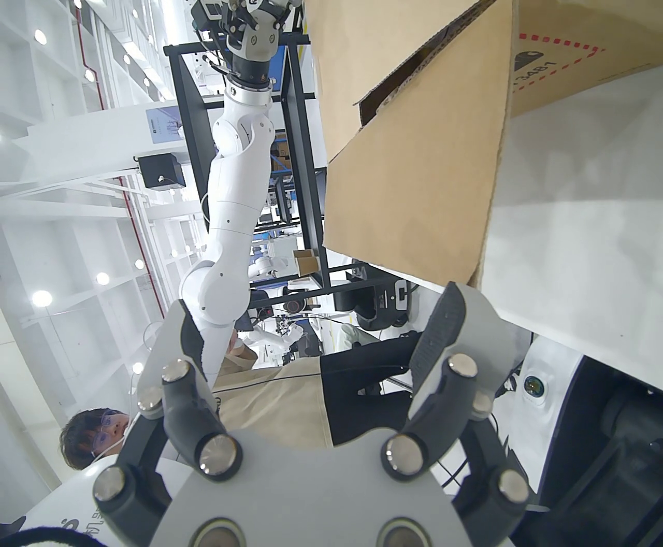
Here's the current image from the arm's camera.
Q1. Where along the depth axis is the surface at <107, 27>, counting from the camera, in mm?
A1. The depth is 3552 mm.

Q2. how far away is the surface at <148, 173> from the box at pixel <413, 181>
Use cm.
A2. Best guess: 407.2 cm.

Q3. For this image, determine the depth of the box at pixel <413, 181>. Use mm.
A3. Looks like 153 mm.

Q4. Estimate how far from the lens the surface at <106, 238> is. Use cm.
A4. 392.7 cm or so.

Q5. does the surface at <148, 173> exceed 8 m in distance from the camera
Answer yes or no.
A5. No.

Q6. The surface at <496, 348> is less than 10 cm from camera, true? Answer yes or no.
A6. Yes.

